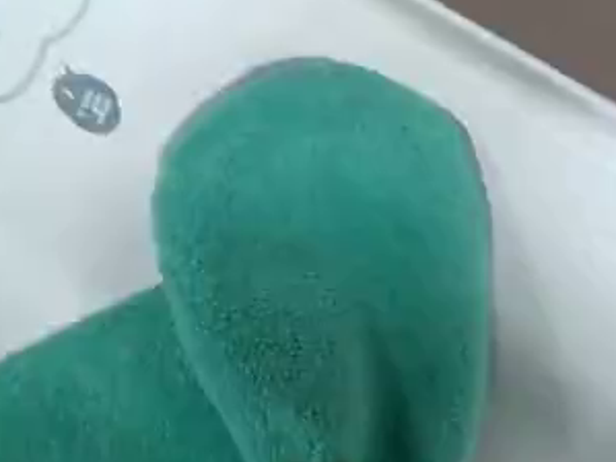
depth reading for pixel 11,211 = 10.4 inches
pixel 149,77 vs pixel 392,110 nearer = pixel 392,110
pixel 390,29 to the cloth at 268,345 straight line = 4.2 inches
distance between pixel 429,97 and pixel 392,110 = 1.3 inches
